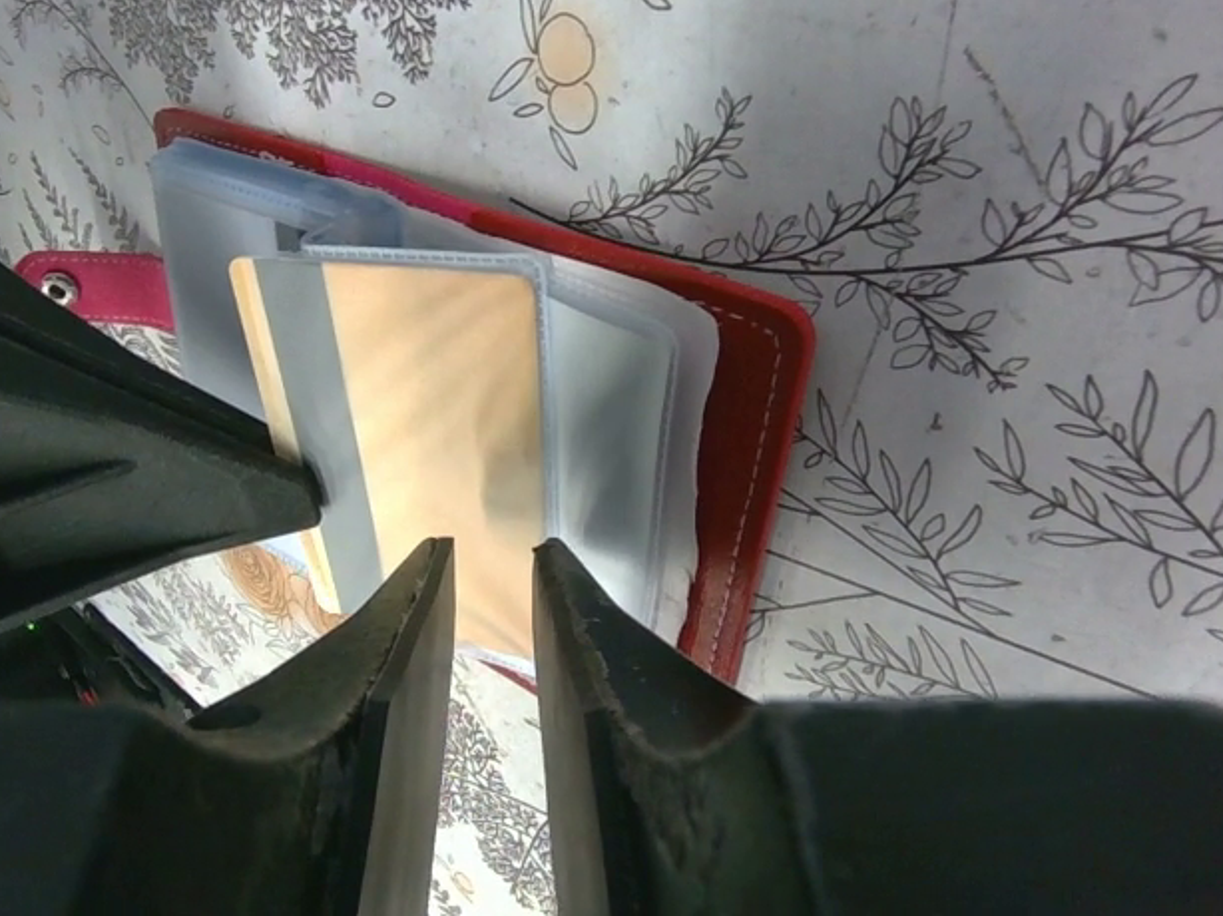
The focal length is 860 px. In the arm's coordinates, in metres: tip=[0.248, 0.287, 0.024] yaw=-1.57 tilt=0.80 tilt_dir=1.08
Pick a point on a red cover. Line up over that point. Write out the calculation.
Red cover: pixel (765, 337)
Where the gripper would land: (517, 536)
Gap right in the image: about 0.036 m
Gap up in the image: about 0.045 m
Image right, in the arm's axes = (cos(yaw), sin(yaw)) = (cos(-1.57), sin(-1.57)) = (0.001, -1.000)
Image up, in the arm's axes = (-sin(yaw), cos(yaw)) = (1.000, 0.001)
Move = gap right * image right + gap up * image up = 0.036 * (0.001, -1.000) + 0.045 * (1.000, 0.001) = (0.045, -0.036) m
Goal = tip + move = (0.248, 0.287) + (0.045, -0.036) = (0.293, 0.251) m
Distance to move = sqrt(0.045^2 + (-0.036)^2) = 0.058 m
Lined up to begin with (within 0.02 m)? 0.058 >= 0.02, so no
